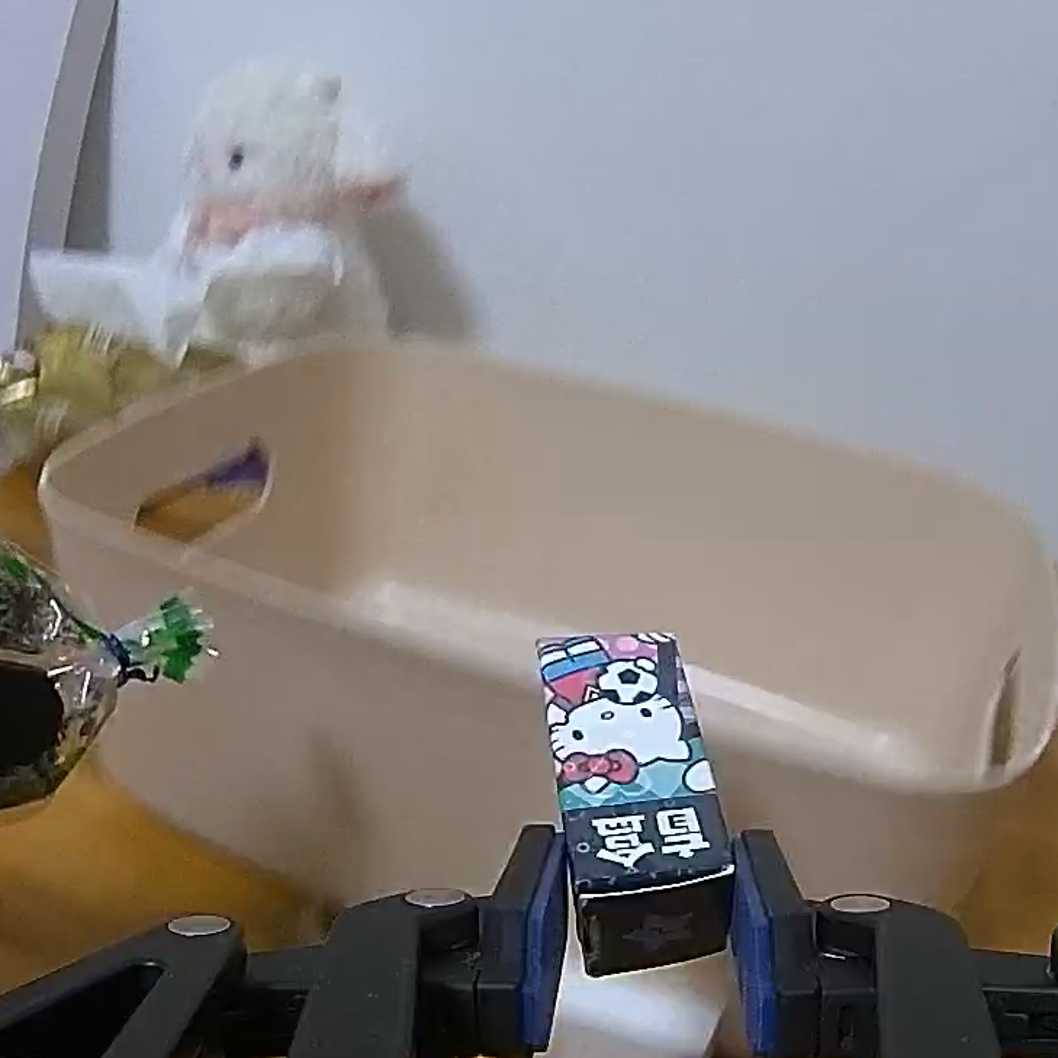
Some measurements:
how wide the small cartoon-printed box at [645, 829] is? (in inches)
Approx. 0.8 in
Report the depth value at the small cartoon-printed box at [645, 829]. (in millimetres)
Approx. 137 mm
